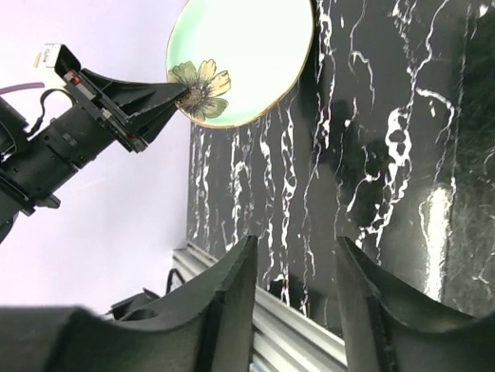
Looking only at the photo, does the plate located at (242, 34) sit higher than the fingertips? Yes.
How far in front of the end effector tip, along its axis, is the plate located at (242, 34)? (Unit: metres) The plate located at (242, 34) is 0.344 metres ahead.
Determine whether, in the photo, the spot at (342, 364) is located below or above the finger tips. The spot at (342, 364) appears below the finger tips in the photo.
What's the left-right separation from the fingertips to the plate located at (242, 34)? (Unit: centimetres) Probably 6.4 centimetres left.
